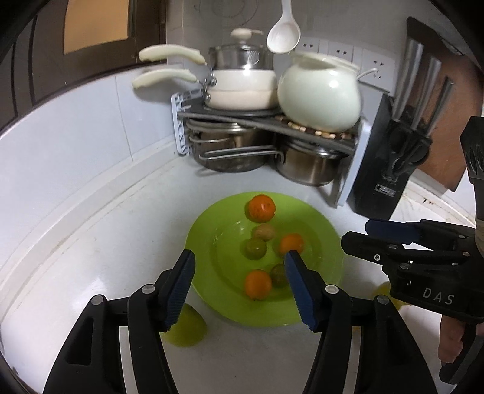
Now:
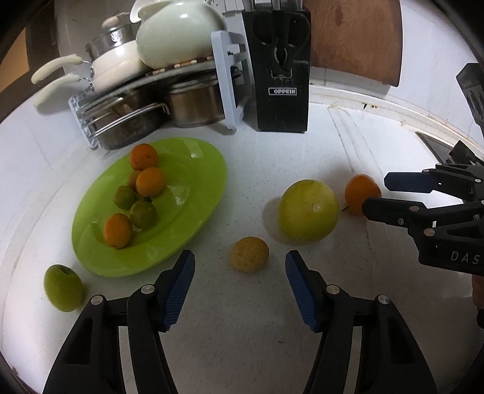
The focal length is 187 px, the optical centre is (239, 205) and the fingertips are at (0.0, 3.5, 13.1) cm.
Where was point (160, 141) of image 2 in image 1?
[279, 194]
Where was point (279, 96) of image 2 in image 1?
[382, 193]
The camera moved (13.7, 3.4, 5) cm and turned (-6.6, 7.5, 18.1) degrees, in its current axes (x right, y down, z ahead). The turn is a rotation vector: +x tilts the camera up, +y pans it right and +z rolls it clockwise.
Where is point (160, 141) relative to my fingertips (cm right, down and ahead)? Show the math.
Match in image 1: (279, 194)
Lens distortion: too large to triangulate
Estimated depth: about 26.5 cm
Right of the camera: about -12.5 cm
Down from the camera: about -10.1 cm
From the fingertips = (right, down, depth) - fingertips = (-12.5, -10.1, 26.5) - (0.0, 3.5, 13.1) = (-12.5, -13.6, 13.4) cm
Between the fingers? no
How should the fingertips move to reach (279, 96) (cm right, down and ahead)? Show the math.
Match in image 1: (382, 193)
Lens distortion: too large to triangulate
Estimated depth: about 23.6 cm
Right of the camera: about 5.9 cm
Down from the camera: about -16.0 cm
From the fingertips = (right, down, depth) - fingertips = (5.9, -16.0, 23.6) - (0.0, 3.5, 13.1) = (5.9, -19.5, 10.5) cm
Between the fingers? no
